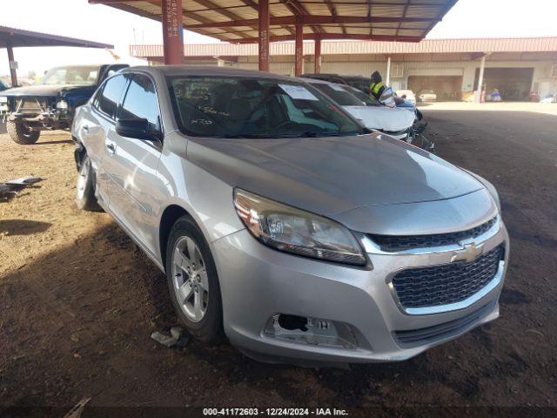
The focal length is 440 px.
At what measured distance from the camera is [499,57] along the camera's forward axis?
4300cm

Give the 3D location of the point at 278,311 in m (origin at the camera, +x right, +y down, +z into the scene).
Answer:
(0.00, 0.46, 1.96)

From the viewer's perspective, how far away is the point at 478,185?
2639 millimetres

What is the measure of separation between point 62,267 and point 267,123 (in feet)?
6.71

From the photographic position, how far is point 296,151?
270 centimetres

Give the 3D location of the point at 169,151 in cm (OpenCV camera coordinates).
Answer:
(-68, -36, 271)

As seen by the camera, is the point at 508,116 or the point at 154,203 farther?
the point at 508,116

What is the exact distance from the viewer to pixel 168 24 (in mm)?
8719

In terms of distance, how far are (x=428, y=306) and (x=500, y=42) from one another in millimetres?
42109

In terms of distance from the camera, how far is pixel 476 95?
40.2 m

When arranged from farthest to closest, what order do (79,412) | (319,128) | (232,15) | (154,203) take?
(232,15)
(319,128)
(154,203)
(79,412)

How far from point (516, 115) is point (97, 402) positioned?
2427cm

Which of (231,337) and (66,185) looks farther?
(66,185)

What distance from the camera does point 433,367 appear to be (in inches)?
96.2

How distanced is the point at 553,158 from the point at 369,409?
342 inches

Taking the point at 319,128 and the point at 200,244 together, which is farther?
the point at 319,128

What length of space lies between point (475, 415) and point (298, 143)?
183cm

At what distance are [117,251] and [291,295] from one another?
248 centimetres

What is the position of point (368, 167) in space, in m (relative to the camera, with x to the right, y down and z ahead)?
(0.52, -0.24, 2.52)

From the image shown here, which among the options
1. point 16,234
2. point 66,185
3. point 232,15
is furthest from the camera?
point 232,15

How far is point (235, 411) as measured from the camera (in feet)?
6.84

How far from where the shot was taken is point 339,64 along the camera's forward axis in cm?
4106

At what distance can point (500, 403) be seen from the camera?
2.17 meters
